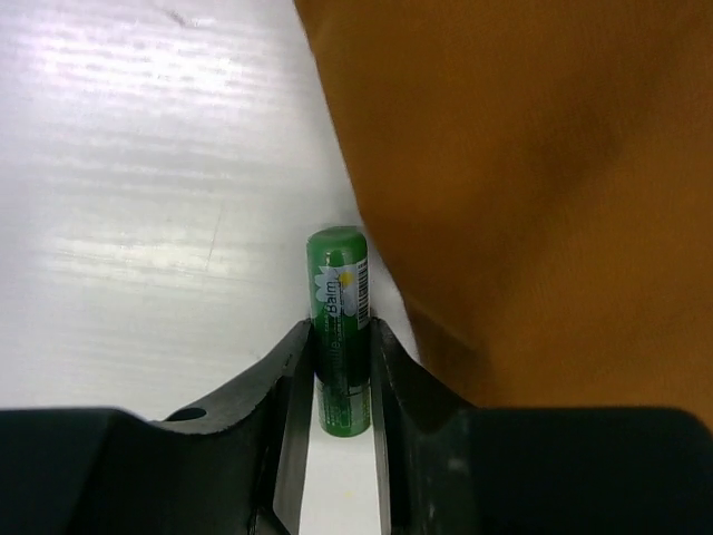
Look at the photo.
does the surface at column 292, row 183 sit further than 0.1 meters away from the lens
Return a boolean.
true
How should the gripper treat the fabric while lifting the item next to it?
Lift straight up and keep the jaws clear of the fabric so it doesn't get snagged or dragged along.
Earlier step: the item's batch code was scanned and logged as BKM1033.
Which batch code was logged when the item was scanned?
BKM1033
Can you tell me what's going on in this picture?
A dark two-jawed gripper is positioned around a small green balm tube lying on a pale, shiny surface beside a brownish-orange cloth.
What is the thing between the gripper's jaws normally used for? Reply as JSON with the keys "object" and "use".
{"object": "lip balm tube", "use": "moisturising and protecting the lips"}
